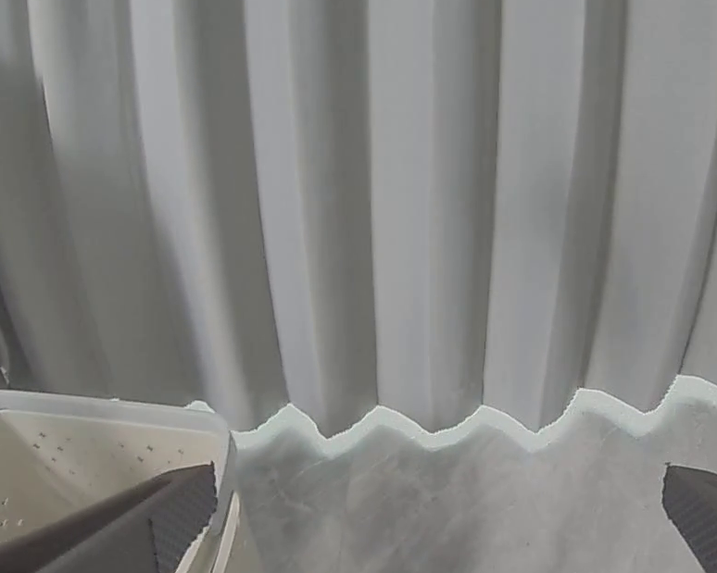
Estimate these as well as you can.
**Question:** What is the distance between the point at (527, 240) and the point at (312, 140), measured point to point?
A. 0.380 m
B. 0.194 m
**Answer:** A

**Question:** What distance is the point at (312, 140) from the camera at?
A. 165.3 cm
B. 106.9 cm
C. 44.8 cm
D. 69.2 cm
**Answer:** D

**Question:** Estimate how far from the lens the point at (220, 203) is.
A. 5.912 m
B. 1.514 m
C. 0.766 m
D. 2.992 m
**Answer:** C

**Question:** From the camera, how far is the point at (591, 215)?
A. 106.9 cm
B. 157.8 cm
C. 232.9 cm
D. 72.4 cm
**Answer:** D

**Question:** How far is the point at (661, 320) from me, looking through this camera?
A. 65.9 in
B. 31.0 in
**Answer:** B

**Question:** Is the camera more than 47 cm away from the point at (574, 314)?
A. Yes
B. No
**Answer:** A

